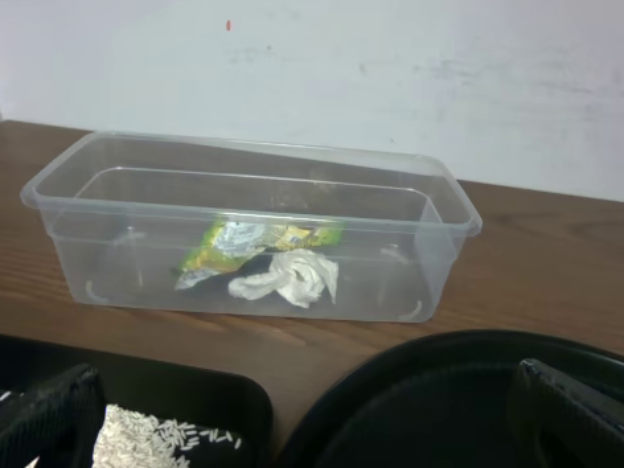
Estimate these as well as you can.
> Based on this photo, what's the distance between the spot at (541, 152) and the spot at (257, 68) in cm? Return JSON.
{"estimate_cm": 39.6}
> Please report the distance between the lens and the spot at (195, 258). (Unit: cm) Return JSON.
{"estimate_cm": 30.9}
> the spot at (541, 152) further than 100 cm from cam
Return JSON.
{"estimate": false}
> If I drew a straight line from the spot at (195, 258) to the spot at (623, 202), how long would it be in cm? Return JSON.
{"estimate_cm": 59.5}
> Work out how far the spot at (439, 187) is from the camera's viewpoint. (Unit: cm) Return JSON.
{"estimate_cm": 37.3}
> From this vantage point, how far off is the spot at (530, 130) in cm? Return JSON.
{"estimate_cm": 56.1}
